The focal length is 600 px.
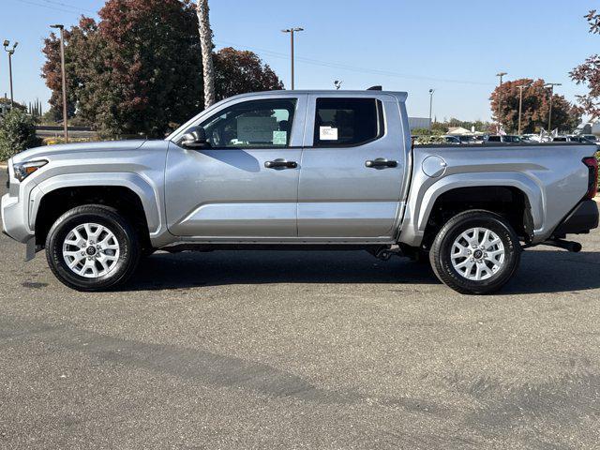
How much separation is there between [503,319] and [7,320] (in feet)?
13.9

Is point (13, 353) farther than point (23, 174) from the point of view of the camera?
No

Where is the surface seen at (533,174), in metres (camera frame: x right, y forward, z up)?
(2.28, 5.81, 0.49)

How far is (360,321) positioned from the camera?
5074 millimetres

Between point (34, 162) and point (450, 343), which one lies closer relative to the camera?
point (450, 343)

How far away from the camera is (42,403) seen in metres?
3.49

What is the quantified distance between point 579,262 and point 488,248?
7.88 ft

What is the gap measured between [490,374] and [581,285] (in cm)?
298

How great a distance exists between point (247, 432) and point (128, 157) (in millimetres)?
3409

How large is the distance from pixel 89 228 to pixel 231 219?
4.58 feet

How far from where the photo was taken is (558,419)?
3369 millimetres

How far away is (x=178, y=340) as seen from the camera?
457 centimetres

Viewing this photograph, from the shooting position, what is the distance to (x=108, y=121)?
32.9 metres

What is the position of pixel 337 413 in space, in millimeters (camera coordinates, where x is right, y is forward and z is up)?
(216, 3400, -1076)

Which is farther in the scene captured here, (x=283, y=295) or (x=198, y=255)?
(x=198, y=255)

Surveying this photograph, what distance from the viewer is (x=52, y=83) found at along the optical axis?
40906 millimetres

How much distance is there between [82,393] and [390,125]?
149 inches

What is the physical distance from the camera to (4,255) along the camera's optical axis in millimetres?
7715

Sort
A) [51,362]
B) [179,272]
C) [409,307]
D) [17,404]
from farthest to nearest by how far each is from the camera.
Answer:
1. [179,272]
2. [409,307]
3. [51,362]
4. [17,404]

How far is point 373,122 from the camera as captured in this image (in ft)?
19.6

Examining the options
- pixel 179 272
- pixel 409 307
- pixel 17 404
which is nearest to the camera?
pixel 17 404

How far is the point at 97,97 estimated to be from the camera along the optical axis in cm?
3278

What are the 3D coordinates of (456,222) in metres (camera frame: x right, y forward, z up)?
(1.53, 5.84, 0.02)
